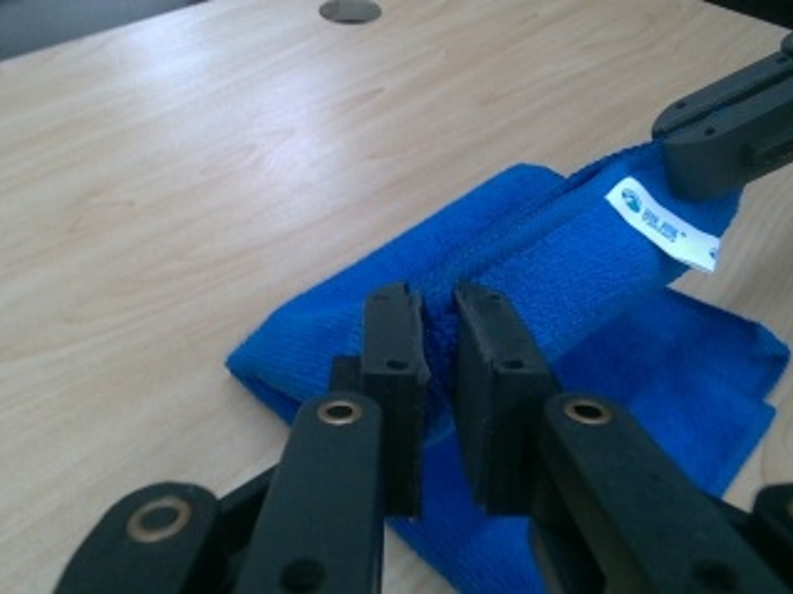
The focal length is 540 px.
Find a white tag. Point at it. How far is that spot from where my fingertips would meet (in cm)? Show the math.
Where the fingertips would meet: pixel (423, 332), depth ≈ 11.4 cm
White tag: pixel (685, 241), depth ≈ 15.0 cm
Ahead = object depth - fingertip depth = 15.0 - 11.4 = 3.6 cm
Right of the fingertips ≈ 7.7 cm
Down from the fingertips ≈ -2.3 cm
Distance = √(ahead² + right² + down²) = √(3.6² + 7.7² + (-2.3)²) = 8.8 cm
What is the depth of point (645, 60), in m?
0.38
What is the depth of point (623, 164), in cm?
15.5
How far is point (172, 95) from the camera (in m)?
0.33
